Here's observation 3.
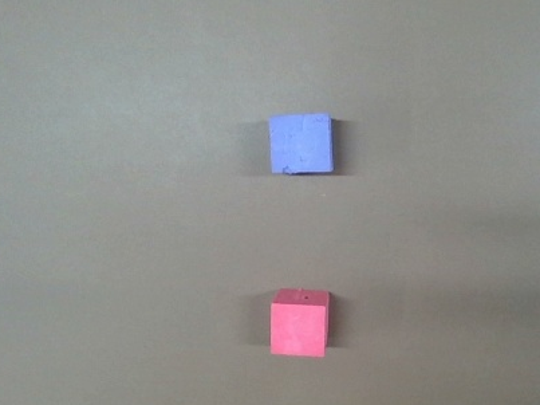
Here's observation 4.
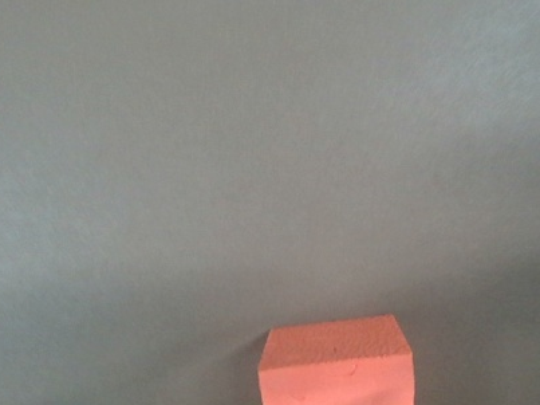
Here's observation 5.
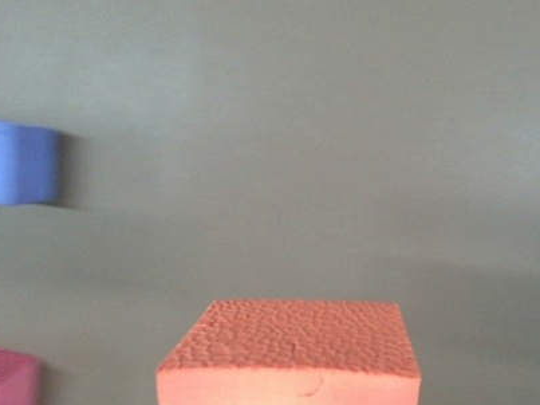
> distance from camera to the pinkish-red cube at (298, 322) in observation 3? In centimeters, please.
55.8
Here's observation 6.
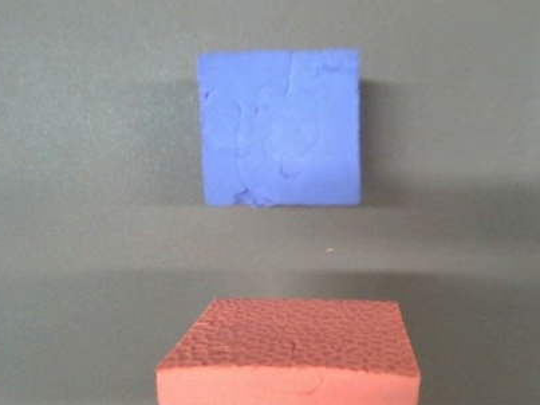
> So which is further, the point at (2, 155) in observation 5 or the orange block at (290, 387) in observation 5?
point at (2, 155) in observation 5
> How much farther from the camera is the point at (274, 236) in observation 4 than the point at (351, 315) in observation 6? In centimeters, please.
8.9
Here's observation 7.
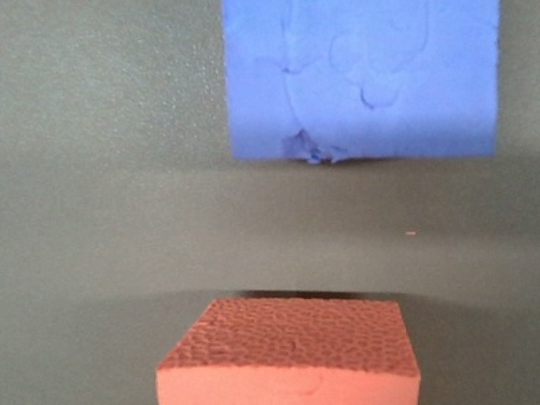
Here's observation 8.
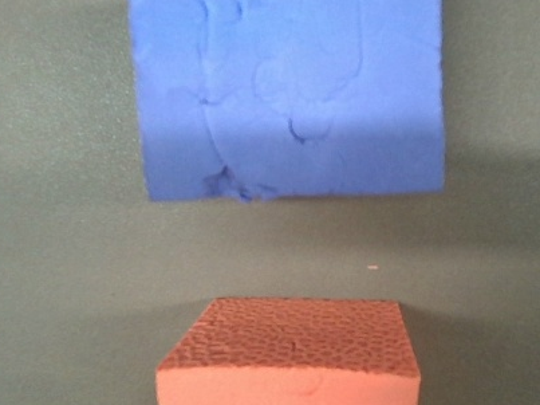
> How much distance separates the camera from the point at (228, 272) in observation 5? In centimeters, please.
44.3
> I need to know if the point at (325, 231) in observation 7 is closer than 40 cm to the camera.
Yes.
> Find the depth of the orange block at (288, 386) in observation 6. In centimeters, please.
11.6
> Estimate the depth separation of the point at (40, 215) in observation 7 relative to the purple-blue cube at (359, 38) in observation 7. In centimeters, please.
7.8
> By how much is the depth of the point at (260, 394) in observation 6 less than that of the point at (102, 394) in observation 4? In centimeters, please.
13.7
